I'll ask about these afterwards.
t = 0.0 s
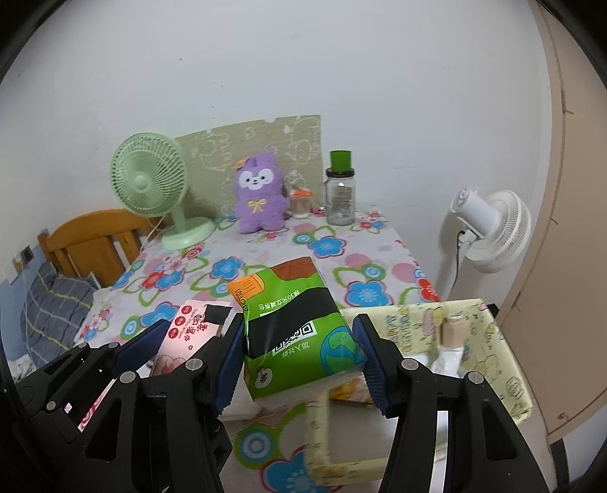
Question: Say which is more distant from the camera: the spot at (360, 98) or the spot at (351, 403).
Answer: the spot at (360, 98)

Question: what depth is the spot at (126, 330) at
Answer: around 33.2 centimetres

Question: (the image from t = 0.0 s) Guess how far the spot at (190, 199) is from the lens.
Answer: around 68.2 centimetres

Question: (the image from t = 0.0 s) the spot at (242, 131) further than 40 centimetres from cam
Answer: yes

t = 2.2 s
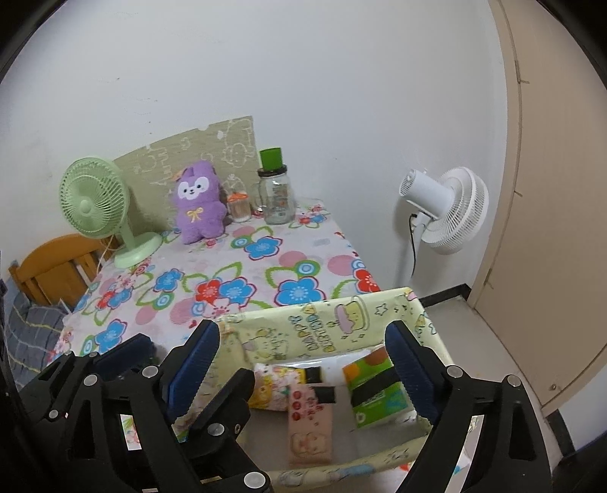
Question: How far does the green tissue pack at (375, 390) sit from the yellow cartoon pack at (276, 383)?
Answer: around 9.8 centimetres

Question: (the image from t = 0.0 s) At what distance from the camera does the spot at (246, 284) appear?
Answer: around 12.0 centimetres

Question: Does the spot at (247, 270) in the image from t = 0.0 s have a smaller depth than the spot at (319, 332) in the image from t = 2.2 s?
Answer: no

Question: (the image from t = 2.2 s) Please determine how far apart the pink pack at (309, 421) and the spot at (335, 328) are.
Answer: around 9.6 centimetres

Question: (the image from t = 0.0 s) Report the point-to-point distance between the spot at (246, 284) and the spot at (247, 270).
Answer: around 35.2 centimetres

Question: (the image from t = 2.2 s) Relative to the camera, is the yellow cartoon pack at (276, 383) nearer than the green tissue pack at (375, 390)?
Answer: no

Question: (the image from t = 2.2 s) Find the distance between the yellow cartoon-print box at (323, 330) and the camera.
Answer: around 22.7 centimetres

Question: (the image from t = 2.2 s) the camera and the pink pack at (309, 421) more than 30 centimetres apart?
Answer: no

